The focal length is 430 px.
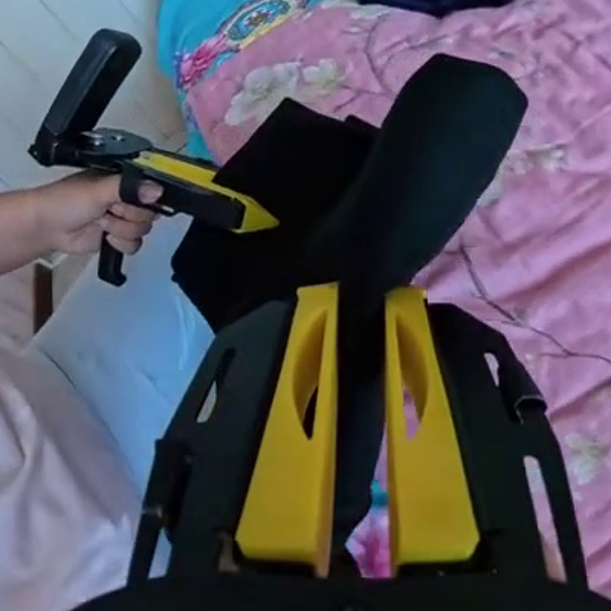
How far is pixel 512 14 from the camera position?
0.39 m

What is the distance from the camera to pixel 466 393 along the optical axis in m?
0.08

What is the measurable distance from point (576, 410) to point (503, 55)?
363mm

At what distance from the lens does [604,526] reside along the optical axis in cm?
22.1

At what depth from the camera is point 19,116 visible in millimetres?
1069

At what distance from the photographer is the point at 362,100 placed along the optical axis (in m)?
0.43

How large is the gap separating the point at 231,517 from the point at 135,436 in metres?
0.37

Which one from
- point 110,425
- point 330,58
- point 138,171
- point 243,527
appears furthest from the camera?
point 330,58

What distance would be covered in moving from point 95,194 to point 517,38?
0.45 metres

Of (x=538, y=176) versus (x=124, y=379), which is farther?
(x=124, y=379)

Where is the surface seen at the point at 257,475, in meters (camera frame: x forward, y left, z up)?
(0.072, 0.009, -0.029)

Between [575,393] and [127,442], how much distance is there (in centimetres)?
38.6

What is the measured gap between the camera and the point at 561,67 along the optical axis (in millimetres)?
345

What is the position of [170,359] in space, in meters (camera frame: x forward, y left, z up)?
(0.441, 0.143, -0.057)

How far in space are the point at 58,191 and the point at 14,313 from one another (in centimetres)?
128.3

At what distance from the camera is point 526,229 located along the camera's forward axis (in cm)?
31.0

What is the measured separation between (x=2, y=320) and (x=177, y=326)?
1154 millimetres

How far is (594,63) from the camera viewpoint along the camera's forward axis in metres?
0.33

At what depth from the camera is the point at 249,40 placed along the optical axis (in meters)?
0.58

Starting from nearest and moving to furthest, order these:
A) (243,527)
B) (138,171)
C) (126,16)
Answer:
(243,527), (138,171), (126,16)

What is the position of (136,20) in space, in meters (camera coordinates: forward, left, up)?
(0.976, 0.482, 0.761)

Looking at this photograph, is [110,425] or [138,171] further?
[110,425]

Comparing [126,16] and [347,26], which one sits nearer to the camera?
[347,26]
